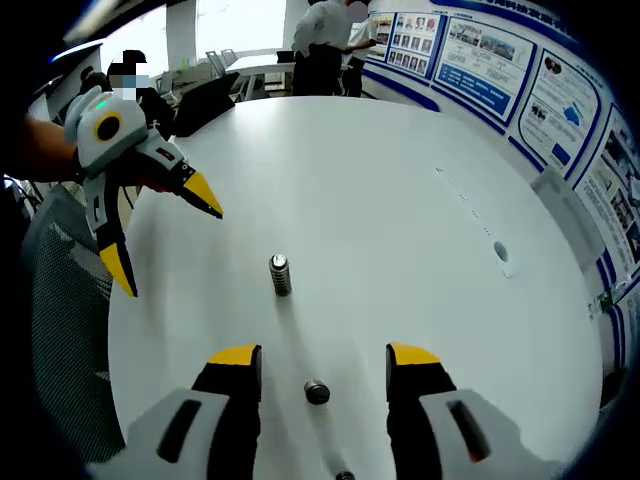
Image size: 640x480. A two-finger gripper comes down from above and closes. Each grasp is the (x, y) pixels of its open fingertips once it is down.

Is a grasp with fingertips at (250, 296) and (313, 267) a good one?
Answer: Yes

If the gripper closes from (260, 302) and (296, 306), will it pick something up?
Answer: No

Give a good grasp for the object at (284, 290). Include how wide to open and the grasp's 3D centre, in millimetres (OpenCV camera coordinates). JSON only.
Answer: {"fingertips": [[260, 301], [299, 257]], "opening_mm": 55, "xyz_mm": [-38, 27, 182]}

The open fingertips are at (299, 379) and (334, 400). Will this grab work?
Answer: Yes

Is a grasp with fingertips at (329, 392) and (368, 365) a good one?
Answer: No

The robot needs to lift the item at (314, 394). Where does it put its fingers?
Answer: [[294, 403], [335, 377]]

